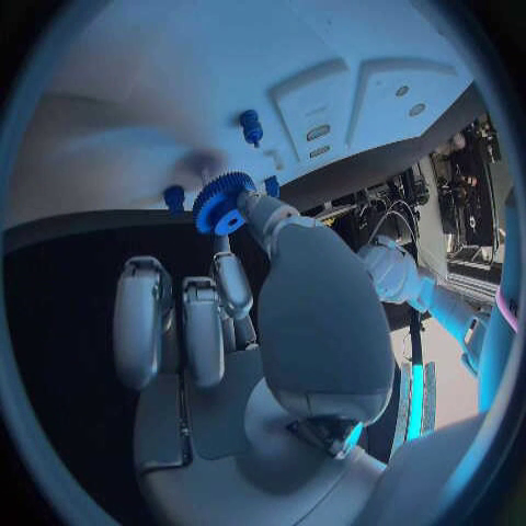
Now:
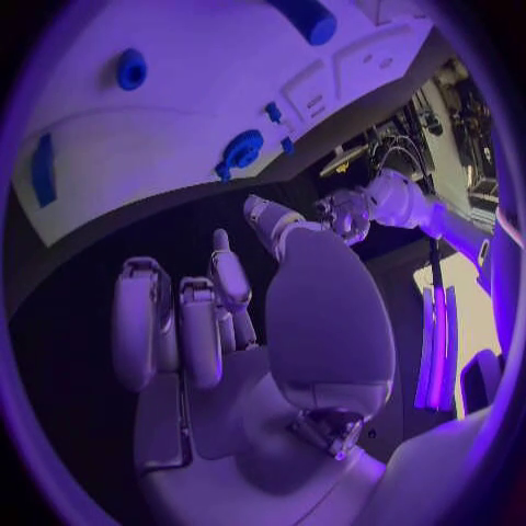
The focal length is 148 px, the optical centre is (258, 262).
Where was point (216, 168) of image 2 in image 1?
[165, 192]
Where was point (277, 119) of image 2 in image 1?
[256, 142]
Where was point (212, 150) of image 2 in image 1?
[153, 166]
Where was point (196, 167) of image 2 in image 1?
[133, 185]
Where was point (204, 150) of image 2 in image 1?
[139, 164]
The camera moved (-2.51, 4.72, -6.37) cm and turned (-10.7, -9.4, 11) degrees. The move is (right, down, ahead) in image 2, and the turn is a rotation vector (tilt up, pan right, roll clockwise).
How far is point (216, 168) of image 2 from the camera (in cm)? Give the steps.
In image 1: (165, 192)
Lens distortion: too large to triangulate
Depth ≈ 20.2 cm
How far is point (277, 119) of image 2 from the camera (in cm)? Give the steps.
In image 1: (256, 142)
Lens distortion: too large to triangulate
Depth ≈ 14.0 cm
